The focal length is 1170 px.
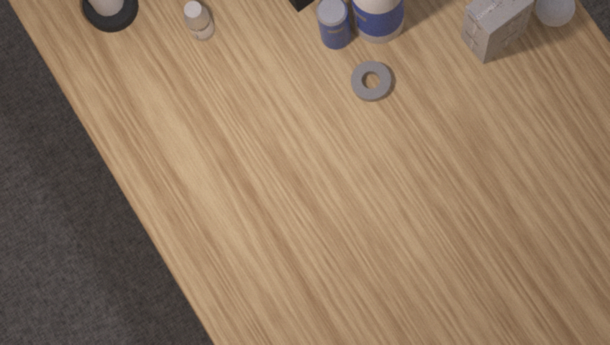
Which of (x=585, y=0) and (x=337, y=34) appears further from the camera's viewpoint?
(x=585, y=0)

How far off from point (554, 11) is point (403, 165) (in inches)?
14.41

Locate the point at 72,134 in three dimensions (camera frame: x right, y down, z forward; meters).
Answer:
(-0.554, -0.092, 2.775)

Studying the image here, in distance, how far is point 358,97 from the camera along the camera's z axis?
6.664 feet

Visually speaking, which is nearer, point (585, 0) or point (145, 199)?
point (145, 199)

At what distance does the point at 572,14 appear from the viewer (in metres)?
1.994

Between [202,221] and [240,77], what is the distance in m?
0.265

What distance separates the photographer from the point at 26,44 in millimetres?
2833

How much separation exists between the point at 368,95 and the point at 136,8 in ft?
1.469

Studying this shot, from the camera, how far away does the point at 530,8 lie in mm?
1910

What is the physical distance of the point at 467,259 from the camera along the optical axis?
77.22 inches

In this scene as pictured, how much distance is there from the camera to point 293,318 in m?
1.964

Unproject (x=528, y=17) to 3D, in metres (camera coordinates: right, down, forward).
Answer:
(0.374, -0.260, 1.953)

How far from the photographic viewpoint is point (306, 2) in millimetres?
2060

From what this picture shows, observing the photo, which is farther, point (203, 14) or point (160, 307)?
point (160, 307)

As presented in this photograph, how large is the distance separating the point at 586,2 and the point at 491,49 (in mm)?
858

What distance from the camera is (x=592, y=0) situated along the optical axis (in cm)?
274.0
